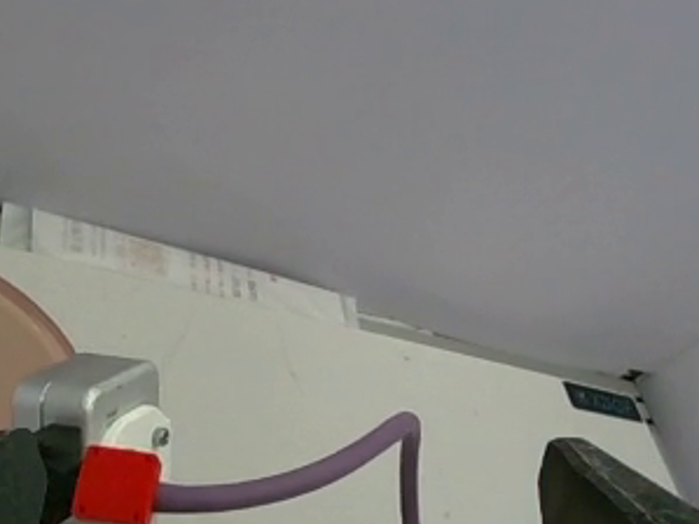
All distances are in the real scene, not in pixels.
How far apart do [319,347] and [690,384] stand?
481 millimetres

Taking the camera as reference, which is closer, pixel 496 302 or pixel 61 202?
pixel 61 202

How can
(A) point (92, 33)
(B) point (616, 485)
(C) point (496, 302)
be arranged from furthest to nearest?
(C) point (496, 302) → (A) point (92, 33) → (B) point (616, 485)

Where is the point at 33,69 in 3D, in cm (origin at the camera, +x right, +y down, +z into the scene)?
(-21.2, -12.9, 62.2)

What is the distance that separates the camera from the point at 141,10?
606 millimetres

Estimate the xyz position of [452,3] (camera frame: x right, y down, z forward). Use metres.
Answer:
(0.070, -0.175, 0.648)

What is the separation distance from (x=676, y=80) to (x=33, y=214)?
511mm

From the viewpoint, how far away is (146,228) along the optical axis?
2.469 feet

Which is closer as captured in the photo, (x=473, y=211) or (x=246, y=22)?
(x=246, y=22)

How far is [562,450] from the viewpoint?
0.138 meters

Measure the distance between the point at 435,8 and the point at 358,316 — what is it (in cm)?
31.1

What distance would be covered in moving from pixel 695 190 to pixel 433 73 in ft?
0.986

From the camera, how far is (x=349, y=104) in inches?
27.48

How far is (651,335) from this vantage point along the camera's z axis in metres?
1.010

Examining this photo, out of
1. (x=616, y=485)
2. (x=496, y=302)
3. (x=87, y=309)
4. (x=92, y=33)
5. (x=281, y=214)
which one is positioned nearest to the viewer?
(x=616, y=485)

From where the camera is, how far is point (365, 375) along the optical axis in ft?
2.562

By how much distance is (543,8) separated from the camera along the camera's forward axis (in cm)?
66.4

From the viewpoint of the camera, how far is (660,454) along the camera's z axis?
37.54 inches

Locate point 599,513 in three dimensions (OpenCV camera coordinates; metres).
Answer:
(0.032, 0.032, 0.117)

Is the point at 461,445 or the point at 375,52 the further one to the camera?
the point at 461,445

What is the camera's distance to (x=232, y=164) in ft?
2.367

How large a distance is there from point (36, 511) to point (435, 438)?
0.653 metres

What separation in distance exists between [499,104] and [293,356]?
0.256m
